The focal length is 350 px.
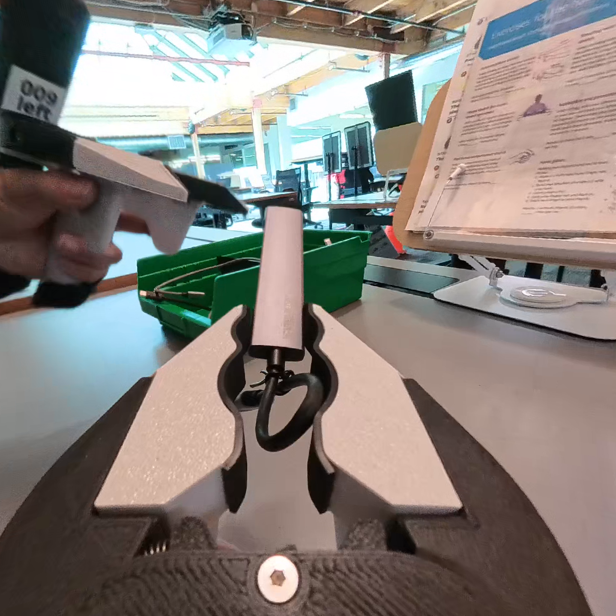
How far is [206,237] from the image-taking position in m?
1.192

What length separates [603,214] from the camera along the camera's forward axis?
1.180 ft

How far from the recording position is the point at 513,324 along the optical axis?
445 millimetres

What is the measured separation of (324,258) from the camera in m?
0.467

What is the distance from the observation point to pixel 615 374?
333 mm

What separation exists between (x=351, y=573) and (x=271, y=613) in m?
0.012

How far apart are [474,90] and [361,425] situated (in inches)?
21.06

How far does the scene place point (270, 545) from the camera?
183 millimetres

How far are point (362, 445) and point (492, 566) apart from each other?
1.12 inches

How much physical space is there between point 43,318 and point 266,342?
0.651 m

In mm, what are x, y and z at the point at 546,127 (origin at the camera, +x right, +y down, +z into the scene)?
(250, -189, 415)

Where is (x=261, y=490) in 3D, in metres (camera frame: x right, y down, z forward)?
(-0.033, 0.123, 0.219)

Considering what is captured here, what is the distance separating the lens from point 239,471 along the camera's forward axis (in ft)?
0.231

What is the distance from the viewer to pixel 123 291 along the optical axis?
70.8cm

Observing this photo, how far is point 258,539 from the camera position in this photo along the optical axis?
0.612 feet

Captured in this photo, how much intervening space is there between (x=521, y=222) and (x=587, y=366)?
0.160m

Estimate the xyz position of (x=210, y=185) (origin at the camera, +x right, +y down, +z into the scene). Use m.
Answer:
(-0.067, -0.080, 0.233)
